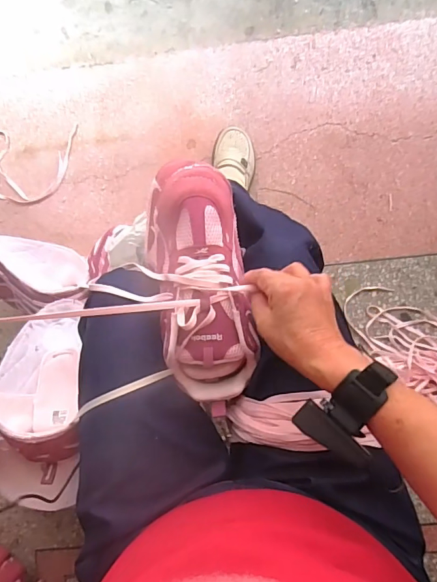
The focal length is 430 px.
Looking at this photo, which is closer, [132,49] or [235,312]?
[235,312]

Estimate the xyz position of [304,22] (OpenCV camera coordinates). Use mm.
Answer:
(202, -635, 1072)

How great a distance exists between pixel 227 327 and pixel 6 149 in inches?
31.79

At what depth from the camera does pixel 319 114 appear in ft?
3.277

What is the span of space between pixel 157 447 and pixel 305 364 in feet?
0.633

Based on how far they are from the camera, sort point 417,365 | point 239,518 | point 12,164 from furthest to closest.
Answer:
1. point 12,164
2. point 417,365
3. point 239,518

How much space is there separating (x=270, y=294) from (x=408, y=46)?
94.1cm

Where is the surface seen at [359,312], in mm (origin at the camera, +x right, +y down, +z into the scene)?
(294, 47, 918)

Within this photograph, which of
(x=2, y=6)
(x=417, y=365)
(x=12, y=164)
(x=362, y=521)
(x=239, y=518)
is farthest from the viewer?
(x=2, y=6)

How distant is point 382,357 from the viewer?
0.896 meters

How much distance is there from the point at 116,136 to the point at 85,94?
131 mm

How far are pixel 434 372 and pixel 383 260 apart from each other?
248mm

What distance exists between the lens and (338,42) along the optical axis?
1.051 meters

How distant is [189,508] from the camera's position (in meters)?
0.400

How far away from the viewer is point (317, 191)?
96.1 centimetres

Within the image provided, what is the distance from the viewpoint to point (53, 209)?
96.2cm

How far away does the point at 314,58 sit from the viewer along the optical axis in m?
1.033

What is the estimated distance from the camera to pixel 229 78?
1.022 m

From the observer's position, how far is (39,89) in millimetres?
1017

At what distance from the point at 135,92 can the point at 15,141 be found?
0.969 ft

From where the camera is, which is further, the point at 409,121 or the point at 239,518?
the point at 409,121

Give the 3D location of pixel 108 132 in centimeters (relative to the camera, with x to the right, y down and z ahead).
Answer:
(-25.1, -35.9, 99.8)
